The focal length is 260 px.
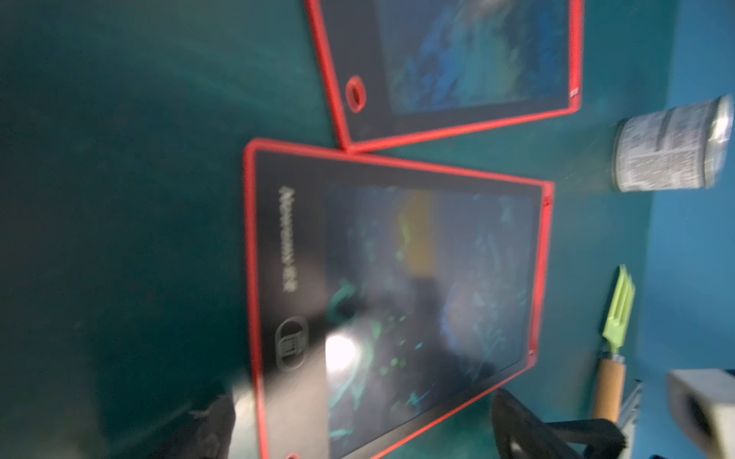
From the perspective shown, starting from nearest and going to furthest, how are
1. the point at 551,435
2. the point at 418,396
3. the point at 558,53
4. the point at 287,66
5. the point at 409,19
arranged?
the point at 551,435 < the point at 287,66 < the point at 409,19 < the point at 418,396 < the point at 558,53

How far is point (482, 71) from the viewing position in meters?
0.145

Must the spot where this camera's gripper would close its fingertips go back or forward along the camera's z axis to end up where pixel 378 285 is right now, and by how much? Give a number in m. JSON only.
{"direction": "forward", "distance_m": 0.029}

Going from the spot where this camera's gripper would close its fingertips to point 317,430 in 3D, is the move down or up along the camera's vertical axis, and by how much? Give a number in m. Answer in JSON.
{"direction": "down", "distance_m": 0.026}

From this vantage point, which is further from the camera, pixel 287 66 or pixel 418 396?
pixel 418 396

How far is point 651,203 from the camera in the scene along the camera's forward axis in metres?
0.350

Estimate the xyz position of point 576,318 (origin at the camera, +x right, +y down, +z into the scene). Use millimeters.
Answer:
(215, 64, 259)

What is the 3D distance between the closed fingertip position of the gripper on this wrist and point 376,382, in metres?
0.038

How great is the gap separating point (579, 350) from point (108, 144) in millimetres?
384

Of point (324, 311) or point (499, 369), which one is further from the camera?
point (499, 369)

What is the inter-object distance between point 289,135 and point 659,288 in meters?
0.559

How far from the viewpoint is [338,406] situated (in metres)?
0.120

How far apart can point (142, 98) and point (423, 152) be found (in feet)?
0.359

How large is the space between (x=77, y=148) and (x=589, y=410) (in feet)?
1.573

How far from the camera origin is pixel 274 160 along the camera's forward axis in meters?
0.094

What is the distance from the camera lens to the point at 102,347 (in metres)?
0.076

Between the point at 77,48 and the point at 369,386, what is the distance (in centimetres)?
15.0

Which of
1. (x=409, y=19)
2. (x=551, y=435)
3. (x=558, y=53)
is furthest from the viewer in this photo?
(x=558, y=53)

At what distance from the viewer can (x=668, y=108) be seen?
1.107 ft

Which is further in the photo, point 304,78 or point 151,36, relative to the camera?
point 304,78

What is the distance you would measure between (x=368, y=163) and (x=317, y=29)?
4.9cm

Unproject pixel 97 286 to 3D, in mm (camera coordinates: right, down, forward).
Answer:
(-76, 10, 74)

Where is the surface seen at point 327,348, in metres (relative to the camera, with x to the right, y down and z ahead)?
(-0.016, 0.041, 0.114)

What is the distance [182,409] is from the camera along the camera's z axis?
8.8cm

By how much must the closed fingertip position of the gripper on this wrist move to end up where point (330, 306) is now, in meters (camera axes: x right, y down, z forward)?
(-0.014, -0.027, 0.017)

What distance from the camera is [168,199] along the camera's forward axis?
80 millimetres

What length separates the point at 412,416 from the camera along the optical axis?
147 millimetres
